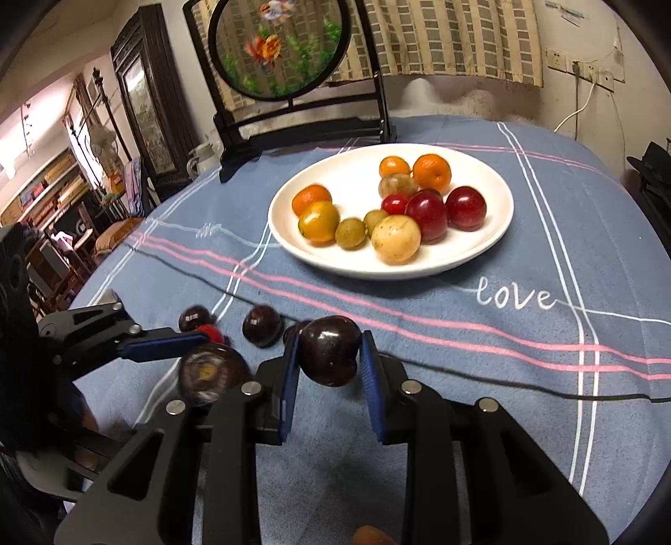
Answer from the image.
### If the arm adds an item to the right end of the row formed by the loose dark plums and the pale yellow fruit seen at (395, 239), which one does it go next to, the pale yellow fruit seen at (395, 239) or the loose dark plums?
The pale yellow fruit.

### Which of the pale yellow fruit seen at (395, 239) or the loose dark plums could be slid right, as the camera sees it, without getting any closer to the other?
The pale yellow fruit.

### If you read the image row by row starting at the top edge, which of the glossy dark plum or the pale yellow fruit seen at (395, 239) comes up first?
The pale yellow fruit.

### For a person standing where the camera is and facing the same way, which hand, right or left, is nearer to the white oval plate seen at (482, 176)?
Right.

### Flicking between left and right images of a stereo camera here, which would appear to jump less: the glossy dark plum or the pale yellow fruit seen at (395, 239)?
The pale yellow fruit.

